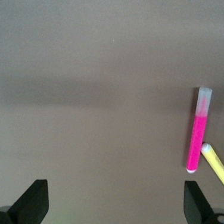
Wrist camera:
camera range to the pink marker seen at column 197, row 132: 29.4 cm
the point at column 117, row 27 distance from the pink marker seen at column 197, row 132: 16.5 cm
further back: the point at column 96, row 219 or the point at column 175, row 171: the point at column 96, row 219
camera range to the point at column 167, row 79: 27.3 cm
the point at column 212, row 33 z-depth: 24.0 cm
